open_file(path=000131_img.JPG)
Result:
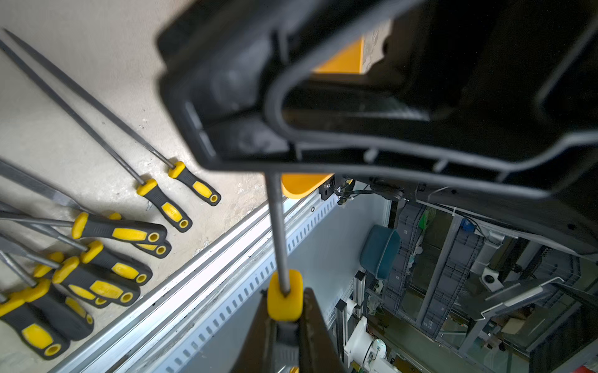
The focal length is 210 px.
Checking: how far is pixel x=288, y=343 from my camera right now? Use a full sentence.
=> The z-distance from the camera to pixel x=288, y=343 is 3 inches.
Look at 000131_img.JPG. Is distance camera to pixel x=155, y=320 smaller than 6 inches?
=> No
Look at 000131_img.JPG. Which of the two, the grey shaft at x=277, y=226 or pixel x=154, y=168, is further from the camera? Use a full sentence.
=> Between the grey shaft at x=277, y=226 and pixel x=154, y=168, the one lying at greater depth is pixel x=154, y=168.
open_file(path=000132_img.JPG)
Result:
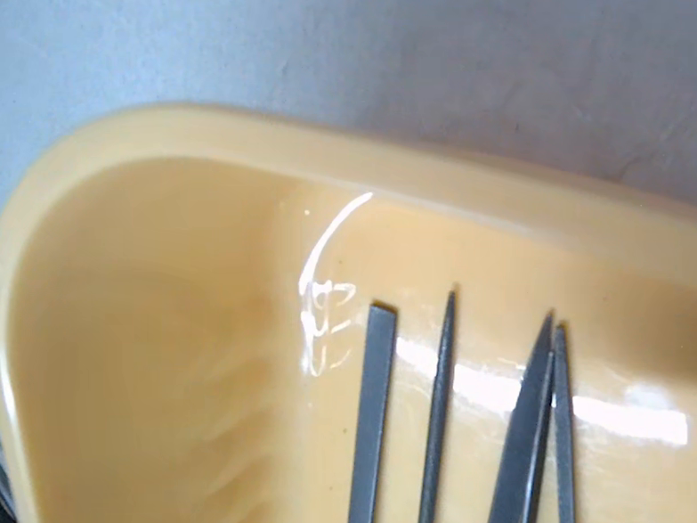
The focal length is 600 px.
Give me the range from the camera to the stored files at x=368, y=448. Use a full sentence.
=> The distance between the camera and the stored files at x=368, y=448 comes out to 6 inches.
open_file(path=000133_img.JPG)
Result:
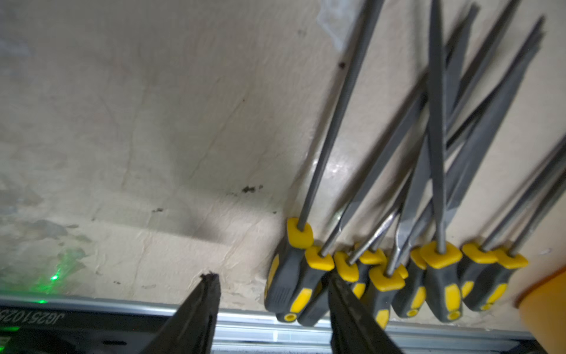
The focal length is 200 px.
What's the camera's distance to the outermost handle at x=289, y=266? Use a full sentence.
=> The distance between the lens and the outermost handle at x=289, y=266 is 4 inches.
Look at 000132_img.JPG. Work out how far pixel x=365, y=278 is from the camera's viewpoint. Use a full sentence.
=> The scene depth at pixel x=365, y=278 is 6 inches.
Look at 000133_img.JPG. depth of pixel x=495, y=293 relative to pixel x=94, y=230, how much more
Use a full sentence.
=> Along the optical axis, pixel x=495, y=293 is offset behind pixel x=94, y=230 by 2 inches.
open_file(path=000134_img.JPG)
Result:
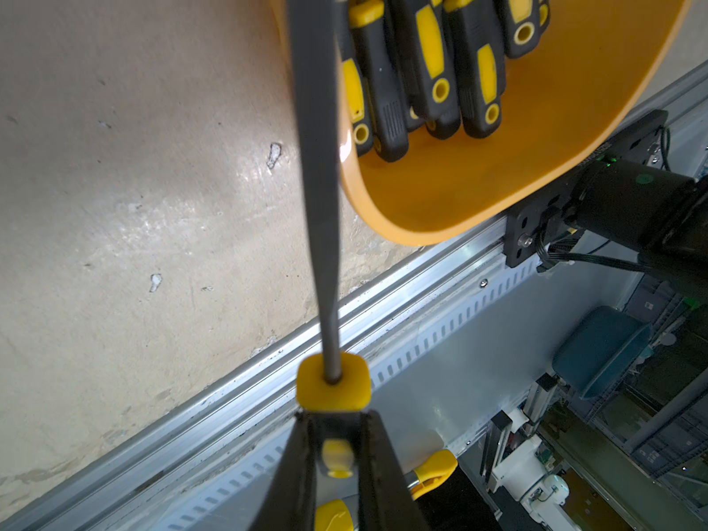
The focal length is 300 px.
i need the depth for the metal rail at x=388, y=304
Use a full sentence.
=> The metal rail at x=388, y=304 sits 9 inches from the camera.
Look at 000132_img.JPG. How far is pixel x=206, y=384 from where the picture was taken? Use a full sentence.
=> Seen from the camera, pixel x=206, y=384 lies at a depth of 6 inches.
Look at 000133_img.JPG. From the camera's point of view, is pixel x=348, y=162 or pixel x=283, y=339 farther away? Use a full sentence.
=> Of pixel x=283, y=339 and pixel x=348, y=162, the one with the larger depth is pixel x=283, y=339.
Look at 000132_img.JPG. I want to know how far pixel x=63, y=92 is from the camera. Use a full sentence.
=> The scene depth at pixel x=63, y=92 is 7 inches.
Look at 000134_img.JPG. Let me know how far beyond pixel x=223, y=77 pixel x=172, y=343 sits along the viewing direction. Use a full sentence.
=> The difference in camera distance, pixel x=172, y=343 minus pixel x=223, y=77, is 2 inches.
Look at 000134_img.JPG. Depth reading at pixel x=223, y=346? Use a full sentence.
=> Pixel x=223, y=346 appears at a camera distance of 7 inches.
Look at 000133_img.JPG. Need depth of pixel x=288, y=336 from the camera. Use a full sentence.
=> Pixel x=288, y=336 sits 7 inches from the camera.
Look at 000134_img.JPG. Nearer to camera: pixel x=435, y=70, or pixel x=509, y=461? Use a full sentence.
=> Pixel x=435, y=70 and pixel x=509, y=461 differ in depth, and the closer of them is pixel x=435, y=70.
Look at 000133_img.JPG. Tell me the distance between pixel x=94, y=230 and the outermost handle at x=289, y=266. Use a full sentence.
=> Taking depth into account, pixel x=94, y=230 and the outermost handle at x=289, y=266 are 4 inches apart.
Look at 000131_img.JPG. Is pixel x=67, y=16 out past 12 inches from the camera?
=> No
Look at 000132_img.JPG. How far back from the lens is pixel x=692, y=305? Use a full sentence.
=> The distance between the camera and pixel x=692, y=305 comes out to 4 inches.
